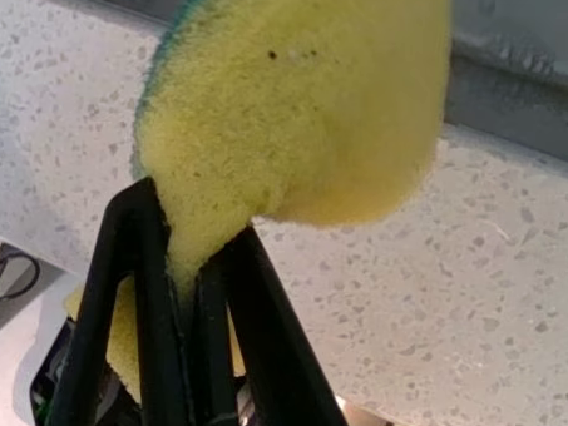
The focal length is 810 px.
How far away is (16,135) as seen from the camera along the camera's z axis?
30.3cm

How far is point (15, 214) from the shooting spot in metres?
0.31

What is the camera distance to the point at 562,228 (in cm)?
27.0

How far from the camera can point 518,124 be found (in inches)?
16.02

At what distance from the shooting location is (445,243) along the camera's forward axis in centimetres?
27.8

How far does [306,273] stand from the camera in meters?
0.29

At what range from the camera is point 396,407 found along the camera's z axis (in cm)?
29.2

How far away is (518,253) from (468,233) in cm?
1.6

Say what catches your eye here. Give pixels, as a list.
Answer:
- sponge [307,65]

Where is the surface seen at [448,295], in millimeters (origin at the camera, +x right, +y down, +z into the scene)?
(51, 27, 281)

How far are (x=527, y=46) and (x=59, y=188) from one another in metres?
0.27

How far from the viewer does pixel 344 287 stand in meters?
0.29

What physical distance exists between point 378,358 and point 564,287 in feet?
0.20

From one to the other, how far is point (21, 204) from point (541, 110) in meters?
0.26

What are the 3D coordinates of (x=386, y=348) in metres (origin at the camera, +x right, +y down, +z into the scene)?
(0.033, 0.047, 0.289)
